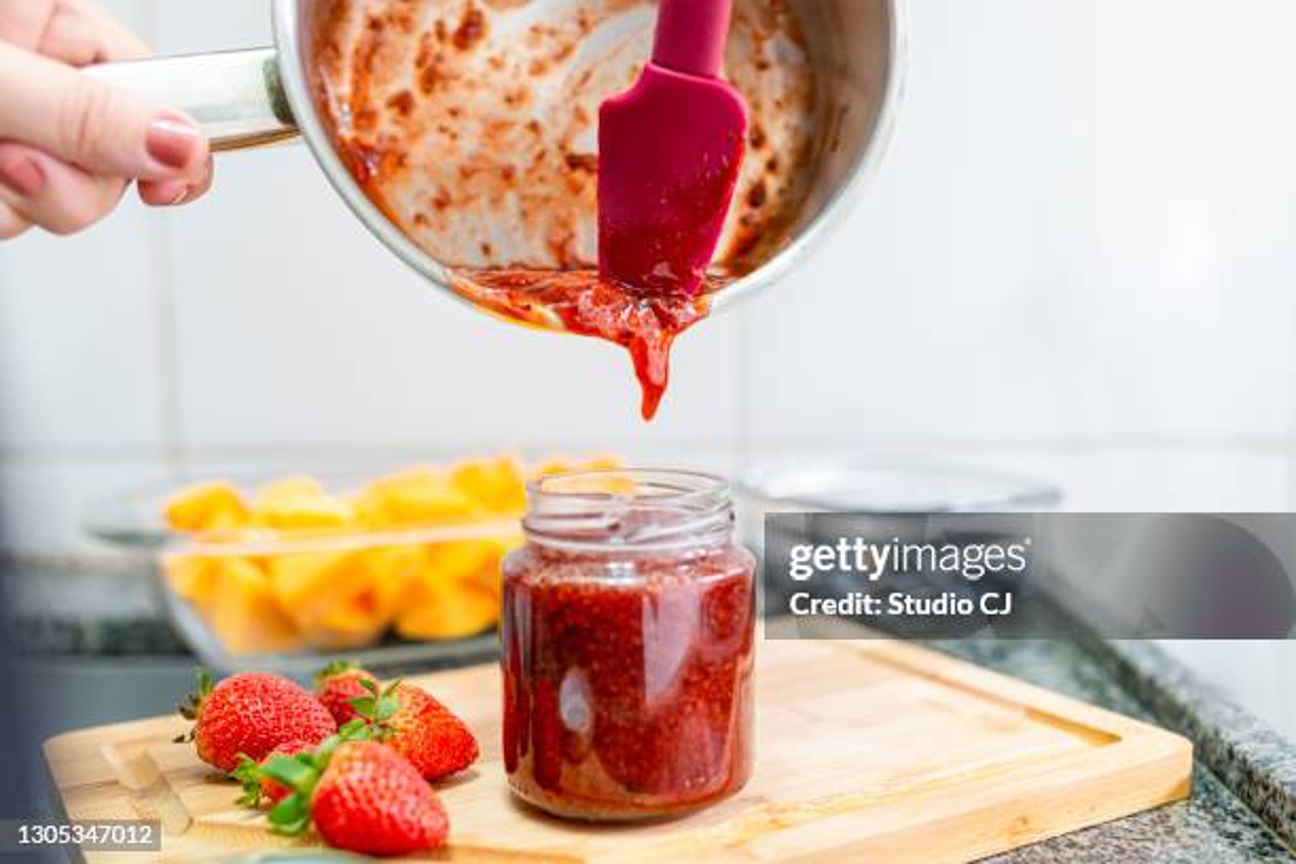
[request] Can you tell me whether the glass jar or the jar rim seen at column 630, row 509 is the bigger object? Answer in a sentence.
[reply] In actual size, the bigger of the jar rim seen at column 630, row 509 and the glass jar is the glass jar.
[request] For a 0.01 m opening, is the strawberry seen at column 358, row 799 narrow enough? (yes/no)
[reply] No.
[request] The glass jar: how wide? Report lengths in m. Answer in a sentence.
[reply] The real width of the glass jar is roughly 0.070 m.
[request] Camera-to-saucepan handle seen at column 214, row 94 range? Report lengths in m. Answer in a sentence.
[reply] From the viewpoint of this photo, the saucepan handle seen at column 214, row 94 is 0.614 m away.
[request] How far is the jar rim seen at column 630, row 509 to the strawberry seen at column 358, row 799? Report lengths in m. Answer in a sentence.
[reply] A string stretched from the jar rim seen at column 630, row 509 to the strawberry seen at column 358, row 799 would measure 0.113 m.
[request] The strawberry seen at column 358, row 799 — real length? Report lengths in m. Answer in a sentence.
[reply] Measured along its longest side, the strawberry seen at column 358, row 799 is about 0.051 m.
